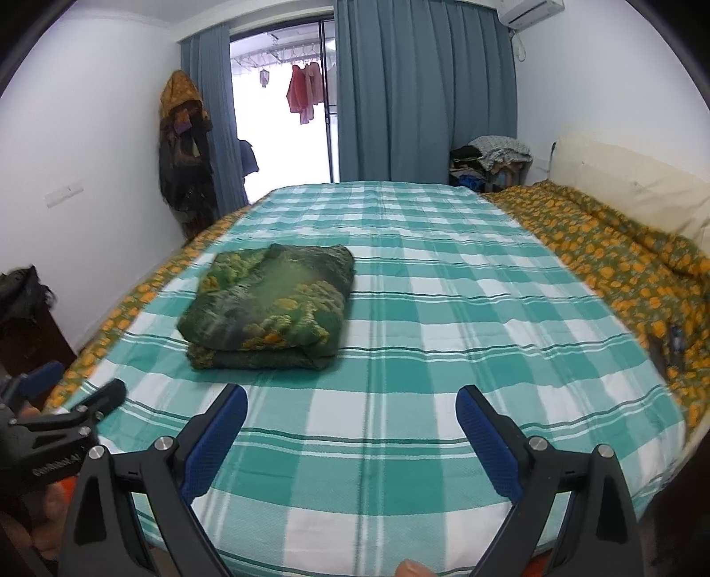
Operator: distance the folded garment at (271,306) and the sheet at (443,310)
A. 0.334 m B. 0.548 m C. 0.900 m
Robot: A
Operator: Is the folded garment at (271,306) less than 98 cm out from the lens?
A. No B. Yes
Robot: B
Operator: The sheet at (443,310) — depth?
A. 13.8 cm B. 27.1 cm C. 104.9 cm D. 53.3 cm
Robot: D
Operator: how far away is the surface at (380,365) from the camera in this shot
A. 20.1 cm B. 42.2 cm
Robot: B
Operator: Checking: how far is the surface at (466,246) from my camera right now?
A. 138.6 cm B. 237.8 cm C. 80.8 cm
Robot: C
